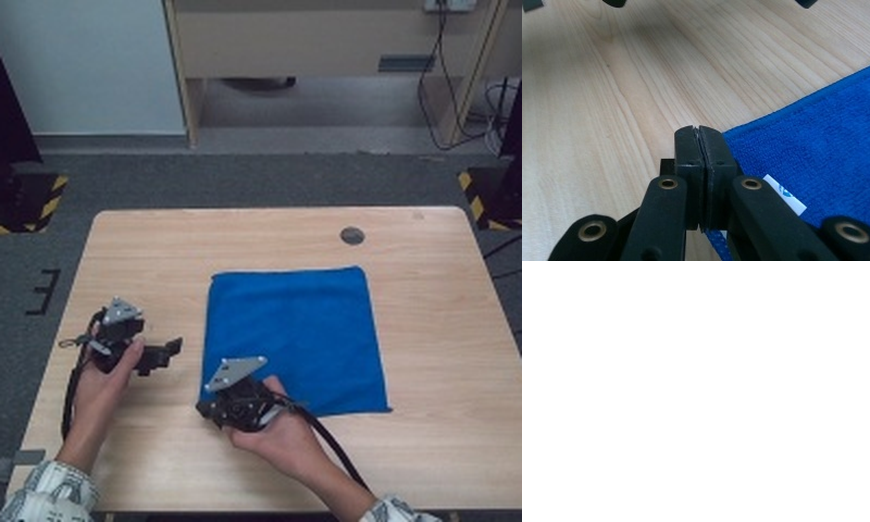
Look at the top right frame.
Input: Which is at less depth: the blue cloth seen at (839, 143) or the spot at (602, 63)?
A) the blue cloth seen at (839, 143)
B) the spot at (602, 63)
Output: A
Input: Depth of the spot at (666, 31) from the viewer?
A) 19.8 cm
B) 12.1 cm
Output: A
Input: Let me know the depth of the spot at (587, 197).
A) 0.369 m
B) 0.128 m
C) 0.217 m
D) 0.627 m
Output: B
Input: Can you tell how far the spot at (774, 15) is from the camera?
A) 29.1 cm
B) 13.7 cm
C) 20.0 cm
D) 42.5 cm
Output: C
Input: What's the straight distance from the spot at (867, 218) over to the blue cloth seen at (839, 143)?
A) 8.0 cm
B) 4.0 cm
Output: B
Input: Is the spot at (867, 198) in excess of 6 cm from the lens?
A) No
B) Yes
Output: B
